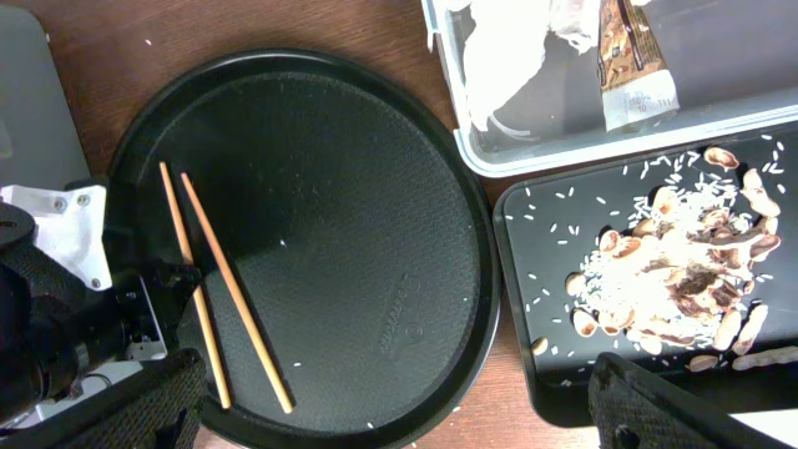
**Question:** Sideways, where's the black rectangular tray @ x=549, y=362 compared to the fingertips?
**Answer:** 12.4 cm right.

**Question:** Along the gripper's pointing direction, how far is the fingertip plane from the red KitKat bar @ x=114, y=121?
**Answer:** Not in view.

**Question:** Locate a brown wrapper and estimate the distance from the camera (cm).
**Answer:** x=630, y=69, 21.6 cm

